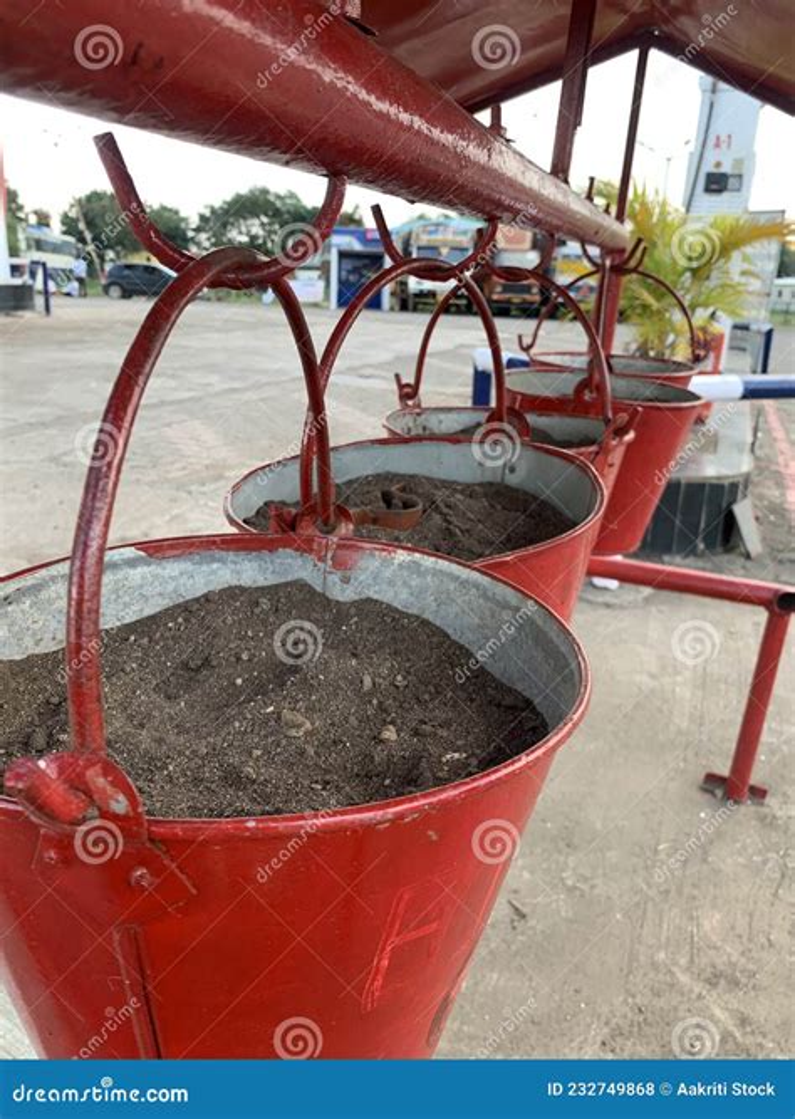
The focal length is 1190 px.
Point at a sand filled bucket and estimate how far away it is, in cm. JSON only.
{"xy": [446, 490], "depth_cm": 102.0}
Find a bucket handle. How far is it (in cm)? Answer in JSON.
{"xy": [111, 475], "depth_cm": 50.5}
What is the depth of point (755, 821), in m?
1.263
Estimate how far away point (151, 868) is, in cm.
52.1
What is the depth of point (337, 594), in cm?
76.9
